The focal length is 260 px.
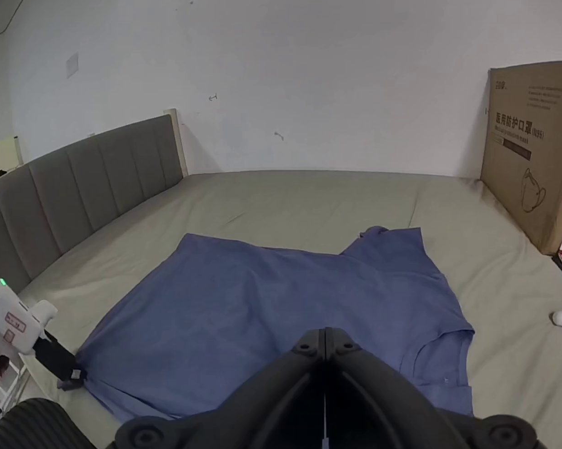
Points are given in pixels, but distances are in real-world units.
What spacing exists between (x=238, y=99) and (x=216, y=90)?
0.135m

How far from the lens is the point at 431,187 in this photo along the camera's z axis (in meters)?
0.844

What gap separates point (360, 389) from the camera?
2.54 inches

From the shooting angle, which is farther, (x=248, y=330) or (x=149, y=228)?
(x=149, y=228)

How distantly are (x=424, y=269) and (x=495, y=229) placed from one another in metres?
0.332

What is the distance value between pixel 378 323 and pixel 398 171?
2.814 ft

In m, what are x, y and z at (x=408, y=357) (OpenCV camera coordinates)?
(0.175, 0.193, 0.304)

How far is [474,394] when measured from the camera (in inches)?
8.81

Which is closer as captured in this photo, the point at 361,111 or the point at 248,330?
the point at 248,330

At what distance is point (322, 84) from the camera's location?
98.0 cm

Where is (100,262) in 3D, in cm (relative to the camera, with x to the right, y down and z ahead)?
(-54.7, 11.0, 65.8)

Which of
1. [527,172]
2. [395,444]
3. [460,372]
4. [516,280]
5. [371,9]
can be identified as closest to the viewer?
[395,444]

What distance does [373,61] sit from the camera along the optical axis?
860 millimetres

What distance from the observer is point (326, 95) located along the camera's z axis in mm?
997

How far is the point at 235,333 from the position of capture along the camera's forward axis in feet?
1.308

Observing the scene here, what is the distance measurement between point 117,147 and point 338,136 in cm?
96.7

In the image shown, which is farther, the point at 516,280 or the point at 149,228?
the point at 149,228

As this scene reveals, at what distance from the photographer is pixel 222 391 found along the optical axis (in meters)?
0.305

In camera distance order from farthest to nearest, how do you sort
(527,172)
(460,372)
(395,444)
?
(527,172), (460,372), (395,444)

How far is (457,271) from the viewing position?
0.437 meters

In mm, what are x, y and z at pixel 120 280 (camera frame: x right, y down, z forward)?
(-408, 137, 570)

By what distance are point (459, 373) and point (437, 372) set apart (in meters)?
0.035

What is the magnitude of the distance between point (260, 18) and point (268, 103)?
16.21 inches
